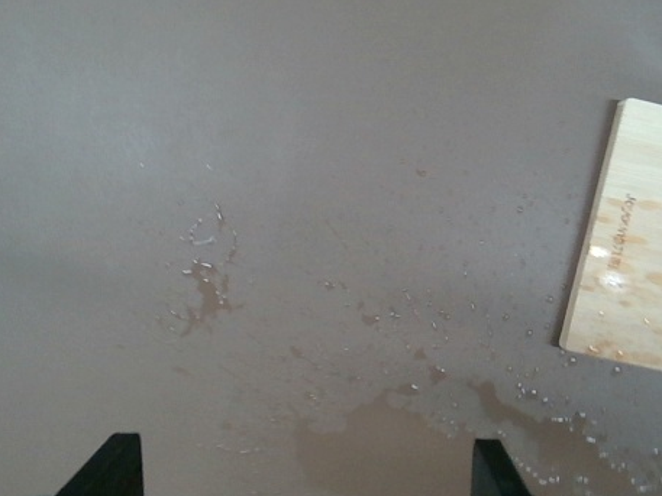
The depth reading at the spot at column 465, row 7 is 20.3 in.
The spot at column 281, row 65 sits 20.4 in from the camera.
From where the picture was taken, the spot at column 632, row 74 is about 20.5 in away.
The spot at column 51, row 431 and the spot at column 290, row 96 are 15.3 in apart.
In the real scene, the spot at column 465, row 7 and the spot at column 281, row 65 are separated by 7.0 in, point to point.
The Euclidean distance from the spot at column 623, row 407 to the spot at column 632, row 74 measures 12.6 in.
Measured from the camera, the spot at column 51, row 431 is 21.0 in away.
